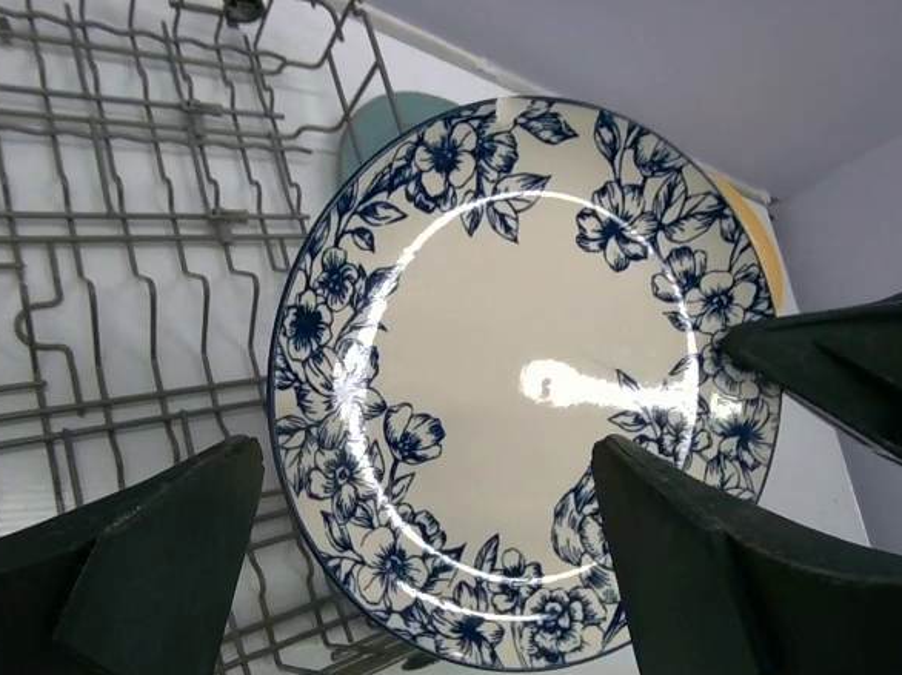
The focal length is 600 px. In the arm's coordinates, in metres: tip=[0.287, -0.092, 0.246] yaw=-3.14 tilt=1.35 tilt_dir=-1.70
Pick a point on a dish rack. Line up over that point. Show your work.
Dish rack: at (146, 145)
Spot straight below the gripper: (336, 494)
Error right in the picture ≈ -0.090 m
Error up in the picture ≈ 0.256 m
Picture right, in the arm's axes = (cos(yaw), sin(yaw)) = (cos(-3.14), sin(-3.14)) = (-1.000, -0.002)
Picture up, in the arm's axes = (-sin(yaw), cos(yaw)) = (0.002, -1.000)
Move = error right * picture right + error up * picture up = -0.090 * (-1.000, -0.002) + 0.256 * (0.002, -1.000) = (0.091, -0.256) m
Target = tip + move = (0.287, -0.092) + (0.091, -0.256) = (0.378, -0.348) m
Length of the move = sqrt(0.091^2 + (-0.256)^2) = 0.272 m
Already lined up (within 0.02 m)? 0.272 >= 0.02, so no
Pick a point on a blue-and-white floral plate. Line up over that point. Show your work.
Blue-and-white floral plate: at (516, 292)
Spot straight below the gripper: (336, 494)
Error right in the picture ≈ 0.053 m
Error up in the picture ≈ 0.077 m
Picture right, in the arm's axes = (cos(yaw), sin(yaw)) = (cos(-3.14), sin(-3.14)) = (-1.000, -0.002)
Picture up, in the arm's axes = (-sin(yaw), cos(yaw)) = (0.002, -1.000)
Move = error right * picture right + error up * picture up = 0.053 * (-1.000, -0.002) + 0.077 * (0.002, -1.000) = (-0.053, -0.077) m
Target = tip + move = (0.287, -0.092) + (-0.053, -0.077) = (0.234, -0.169) m
Length of the move = sqrt((-0.053)^2 + (-0.077)^2) = 0.093 m
Already lined up (within 0.02 m)? 0.093 >= 0.02, so no
